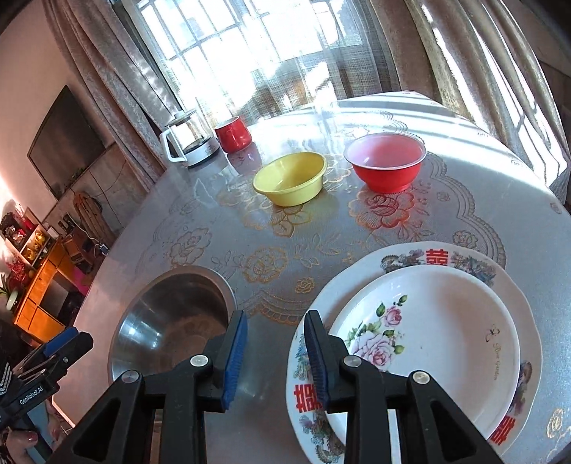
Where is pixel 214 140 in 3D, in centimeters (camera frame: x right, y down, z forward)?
(-22.0, -29.4, 67.3)

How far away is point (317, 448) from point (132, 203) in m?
1.824

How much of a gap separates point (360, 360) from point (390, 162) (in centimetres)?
32.4

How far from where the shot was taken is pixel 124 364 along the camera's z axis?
18.0cm

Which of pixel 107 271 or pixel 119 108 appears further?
pixel 119 108

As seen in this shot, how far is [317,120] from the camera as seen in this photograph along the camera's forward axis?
0.606 m

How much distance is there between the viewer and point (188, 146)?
676mm

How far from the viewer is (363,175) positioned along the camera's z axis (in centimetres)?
28.5

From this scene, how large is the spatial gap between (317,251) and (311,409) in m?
0.174

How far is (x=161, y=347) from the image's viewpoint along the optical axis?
9.04 inches

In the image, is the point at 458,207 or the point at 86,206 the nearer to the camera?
the point at 458,207

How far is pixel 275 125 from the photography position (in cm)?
69.3

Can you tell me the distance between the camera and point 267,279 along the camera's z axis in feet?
0.851

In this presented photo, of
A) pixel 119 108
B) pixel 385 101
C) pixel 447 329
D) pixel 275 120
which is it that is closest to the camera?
pixel 447 329

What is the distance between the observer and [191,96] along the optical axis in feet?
3.089

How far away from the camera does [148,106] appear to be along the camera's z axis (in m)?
0.863

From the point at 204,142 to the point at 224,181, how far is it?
0.249 m

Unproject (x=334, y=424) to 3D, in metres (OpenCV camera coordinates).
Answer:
(0.032, 0.115, 0.103)

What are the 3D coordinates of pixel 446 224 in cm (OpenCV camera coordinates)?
(18.8, -1.3, 22.6)

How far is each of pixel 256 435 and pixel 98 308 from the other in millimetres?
415

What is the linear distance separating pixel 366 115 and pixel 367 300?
53.7 cm

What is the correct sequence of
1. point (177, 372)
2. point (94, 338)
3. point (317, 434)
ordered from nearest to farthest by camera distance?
point (177, 372)
point (317, 434)
point (94, 338)

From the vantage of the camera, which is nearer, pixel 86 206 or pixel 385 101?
pixel 385 101
